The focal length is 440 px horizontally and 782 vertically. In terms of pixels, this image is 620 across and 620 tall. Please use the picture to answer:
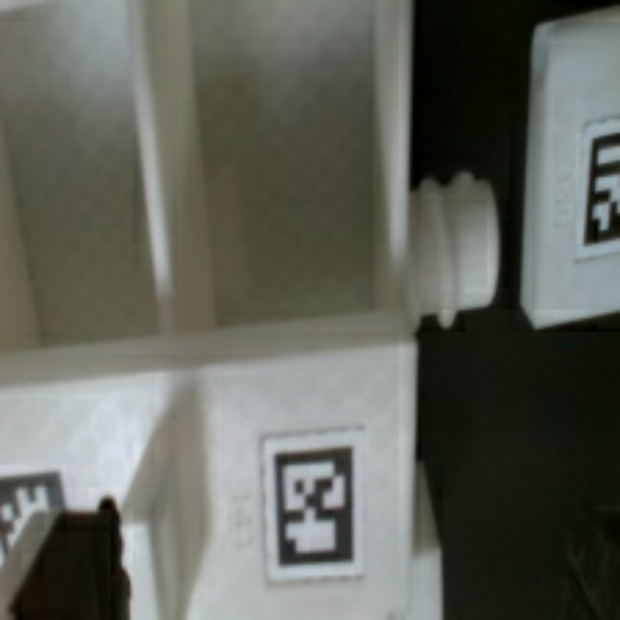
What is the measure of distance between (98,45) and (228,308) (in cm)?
6.4

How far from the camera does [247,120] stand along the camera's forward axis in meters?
0.145

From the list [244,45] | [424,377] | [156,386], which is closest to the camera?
[156,386]

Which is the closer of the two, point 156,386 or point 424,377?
point 156,386

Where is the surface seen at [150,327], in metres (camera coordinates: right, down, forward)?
(-0.061, 0.005, 0.162)

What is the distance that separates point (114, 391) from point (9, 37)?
0.084 m

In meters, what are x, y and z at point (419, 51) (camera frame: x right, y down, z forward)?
(0.034, -0.046, 0.141)

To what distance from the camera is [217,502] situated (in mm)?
114

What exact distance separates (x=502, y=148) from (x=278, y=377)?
92 mm

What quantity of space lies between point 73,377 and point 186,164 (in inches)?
1.86

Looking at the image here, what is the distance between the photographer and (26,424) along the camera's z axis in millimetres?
111

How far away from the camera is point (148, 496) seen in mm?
100

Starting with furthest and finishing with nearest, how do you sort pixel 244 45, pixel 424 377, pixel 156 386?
pixel 424 377, pixel 244 45, pixel 156 386

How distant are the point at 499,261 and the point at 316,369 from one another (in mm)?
85

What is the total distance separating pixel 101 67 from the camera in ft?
0.466

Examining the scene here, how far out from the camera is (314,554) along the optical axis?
0.117 m

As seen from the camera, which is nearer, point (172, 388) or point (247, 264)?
point (172, 388)

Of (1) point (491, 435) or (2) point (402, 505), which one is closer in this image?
(2) point (402, 505)

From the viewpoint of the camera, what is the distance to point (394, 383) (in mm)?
106

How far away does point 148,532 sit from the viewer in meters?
0.096

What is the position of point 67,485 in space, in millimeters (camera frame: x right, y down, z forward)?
(-64, 27, 115)

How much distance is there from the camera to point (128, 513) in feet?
0.318

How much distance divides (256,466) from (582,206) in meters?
0.112
